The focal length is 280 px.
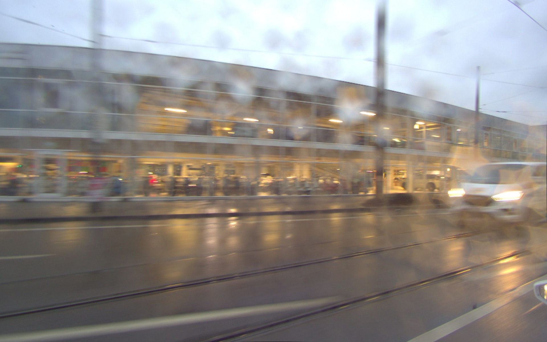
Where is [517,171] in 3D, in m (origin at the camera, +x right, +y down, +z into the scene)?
(7.24, -0.03, 8.39)

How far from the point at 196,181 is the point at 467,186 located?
1193 cm

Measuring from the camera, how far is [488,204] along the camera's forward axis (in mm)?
8696

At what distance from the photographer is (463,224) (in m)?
9.03

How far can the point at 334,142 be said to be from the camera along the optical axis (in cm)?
1770

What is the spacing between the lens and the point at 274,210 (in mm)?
11229

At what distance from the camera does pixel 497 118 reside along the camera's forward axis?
2807 centimetres

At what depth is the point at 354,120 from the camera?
2648 centimetres

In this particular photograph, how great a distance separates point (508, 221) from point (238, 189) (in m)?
11.6

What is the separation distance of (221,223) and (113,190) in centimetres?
569

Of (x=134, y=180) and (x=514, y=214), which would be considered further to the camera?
(x=134, y=180)

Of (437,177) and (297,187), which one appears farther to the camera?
(437,177)

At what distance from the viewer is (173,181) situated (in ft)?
47.1

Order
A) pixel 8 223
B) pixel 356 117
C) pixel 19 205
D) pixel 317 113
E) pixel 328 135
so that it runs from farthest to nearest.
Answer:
pixel 356 117
pixel 317 113
pixel 328 135
pixel 19 205
pixel 8 223

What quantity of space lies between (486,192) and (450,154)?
16.8 meters

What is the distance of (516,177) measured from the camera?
8.56 m

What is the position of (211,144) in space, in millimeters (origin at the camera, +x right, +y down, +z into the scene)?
(-3695, -1552, 16106)

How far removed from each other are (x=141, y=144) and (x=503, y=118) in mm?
33751

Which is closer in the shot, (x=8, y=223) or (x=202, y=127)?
(x=8, y=223)

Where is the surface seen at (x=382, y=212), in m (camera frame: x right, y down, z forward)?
(5.08, 1.78, 13.30)

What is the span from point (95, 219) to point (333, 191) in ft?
43.2

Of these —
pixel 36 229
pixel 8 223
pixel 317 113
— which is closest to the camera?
pixel 8 223

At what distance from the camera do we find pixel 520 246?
8.25m
